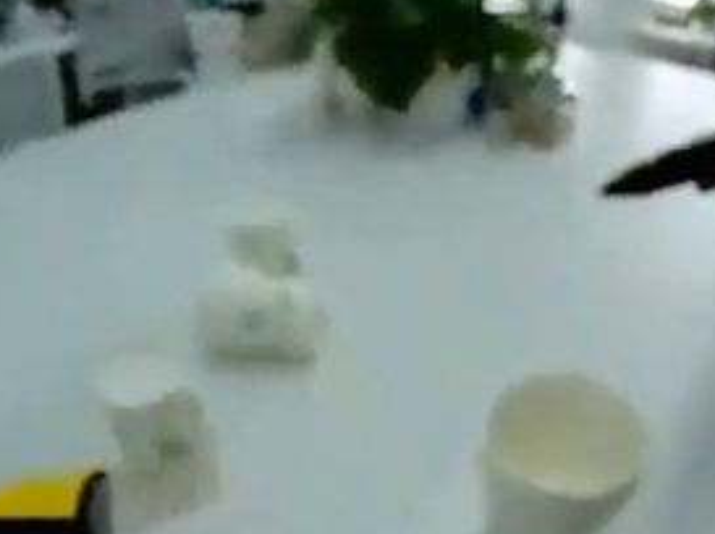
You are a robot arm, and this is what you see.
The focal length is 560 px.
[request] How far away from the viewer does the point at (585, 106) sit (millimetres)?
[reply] About 1071 mm.
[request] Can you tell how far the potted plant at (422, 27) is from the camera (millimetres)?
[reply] About 717 mm.
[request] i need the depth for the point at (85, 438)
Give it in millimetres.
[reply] About 350 mm.
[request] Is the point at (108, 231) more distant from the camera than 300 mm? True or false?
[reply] True.
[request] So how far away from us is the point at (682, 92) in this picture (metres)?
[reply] About 1.260 m.
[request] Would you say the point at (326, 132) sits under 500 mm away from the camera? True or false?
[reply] False.
